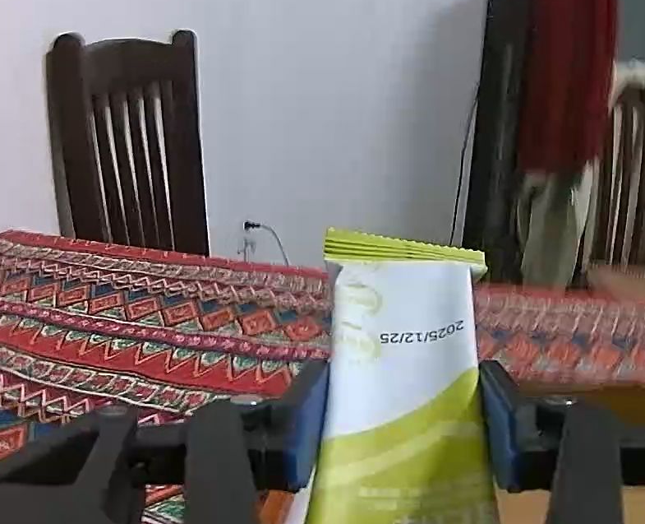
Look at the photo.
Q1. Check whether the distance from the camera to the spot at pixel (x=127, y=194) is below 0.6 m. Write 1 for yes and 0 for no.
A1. 0

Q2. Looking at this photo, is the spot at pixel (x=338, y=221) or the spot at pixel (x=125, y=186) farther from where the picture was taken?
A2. the spot at pixel (x=338, y=221)

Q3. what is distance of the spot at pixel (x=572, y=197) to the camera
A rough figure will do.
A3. 1.4 m

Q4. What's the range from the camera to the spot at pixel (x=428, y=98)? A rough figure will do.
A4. 1.8 m

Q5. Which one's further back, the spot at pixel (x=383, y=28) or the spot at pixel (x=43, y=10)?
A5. the spot at pixel (x=383, y=28)

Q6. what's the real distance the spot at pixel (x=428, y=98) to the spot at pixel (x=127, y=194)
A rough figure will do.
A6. 1.1 m

